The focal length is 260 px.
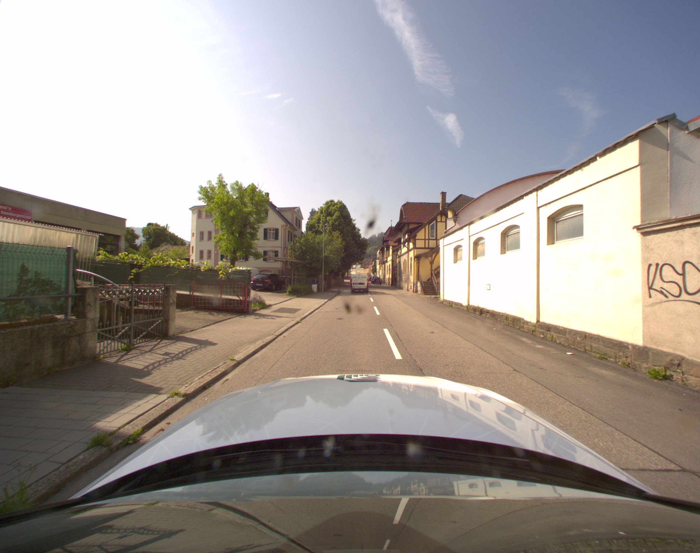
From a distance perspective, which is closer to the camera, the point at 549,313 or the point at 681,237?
the point at 681,237

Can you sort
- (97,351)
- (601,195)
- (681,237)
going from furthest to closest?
(601,195), (97,351), (681,237)

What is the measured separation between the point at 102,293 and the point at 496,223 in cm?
1085

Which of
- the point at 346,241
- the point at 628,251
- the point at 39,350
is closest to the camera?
the point at 39,350

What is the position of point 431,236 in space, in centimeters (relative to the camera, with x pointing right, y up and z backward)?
(843, 421, -2890)

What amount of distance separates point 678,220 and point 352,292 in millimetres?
22061

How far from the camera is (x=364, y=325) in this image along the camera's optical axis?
8268 millimetres

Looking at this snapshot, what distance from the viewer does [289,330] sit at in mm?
7665

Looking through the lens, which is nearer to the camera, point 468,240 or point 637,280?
point 637,280

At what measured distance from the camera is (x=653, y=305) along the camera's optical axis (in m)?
4.28

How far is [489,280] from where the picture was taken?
9947mm

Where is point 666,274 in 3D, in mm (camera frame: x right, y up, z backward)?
(4883, 11, -4105)

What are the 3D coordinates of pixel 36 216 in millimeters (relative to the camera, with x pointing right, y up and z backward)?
(-20872, 3778, -17191)

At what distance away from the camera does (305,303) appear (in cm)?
1471

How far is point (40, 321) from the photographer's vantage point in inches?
149

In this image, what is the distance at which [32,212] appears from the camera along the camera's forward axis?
668 inches

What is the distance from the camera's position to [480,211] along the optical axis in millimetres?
16911

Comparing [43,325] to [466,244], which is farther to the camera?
[466,244]

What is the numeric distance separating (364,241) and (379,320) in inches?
1335

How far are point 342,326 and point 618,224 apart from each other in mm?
6750

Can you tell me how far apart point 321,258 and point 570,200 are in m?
20.0

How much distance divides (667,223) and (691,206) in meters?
0.75

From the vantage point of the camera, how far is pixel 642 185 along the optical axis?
178 inches
